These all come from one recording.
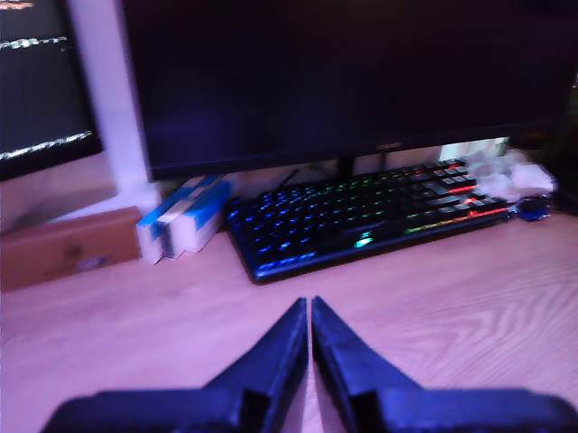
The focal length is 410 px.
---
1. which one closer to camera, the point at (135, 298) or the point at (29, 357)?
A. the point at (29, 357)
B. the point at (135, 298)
A. the point at (29, 357)
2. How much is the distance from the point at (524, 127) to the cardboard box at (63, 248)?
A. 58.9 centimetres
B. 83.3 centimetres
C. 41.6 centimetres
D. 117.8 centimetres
A. 58.9 centimetres
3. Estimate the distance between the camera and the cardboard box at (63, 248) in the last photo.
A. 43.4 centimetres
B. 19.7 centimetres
A. 43.4 centimetres
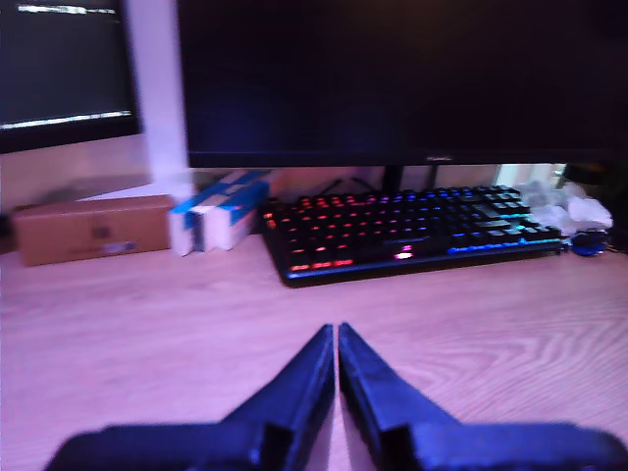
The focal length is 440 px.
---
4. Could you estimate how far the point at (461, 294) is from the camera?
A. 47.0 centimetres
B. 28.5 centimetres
A. 47.0 centimetres
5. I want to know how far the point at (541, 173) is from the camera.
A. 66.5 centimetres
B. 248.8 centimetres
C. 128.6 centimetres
A. 66.5 centimetres
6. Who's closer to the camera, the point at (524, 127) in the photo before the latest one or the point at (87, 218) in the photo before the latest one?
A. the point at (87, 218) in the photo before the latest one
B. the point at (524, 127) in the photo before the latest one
A. the point at (87, 218) in the photo before the latest one
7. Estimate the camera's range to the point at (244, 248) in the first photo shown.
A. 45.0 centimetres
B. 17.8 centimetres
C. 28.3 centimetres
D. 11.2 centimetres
A. 45.0 centimetres
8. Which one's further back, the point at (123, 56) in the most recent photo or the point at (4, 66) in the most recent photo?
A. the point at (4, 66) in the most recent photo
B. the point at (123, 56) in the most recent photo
B. the point at (123, 56) in the most recent photo
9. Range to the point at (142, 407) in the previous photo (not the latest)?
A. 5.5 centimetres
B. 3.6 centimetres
A. 5.5 centimetres
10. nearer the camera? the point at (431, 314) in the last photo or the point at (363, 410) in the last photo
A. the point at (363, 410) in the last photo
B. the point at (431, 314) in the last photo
A. the point at (363, 410) in the last photo
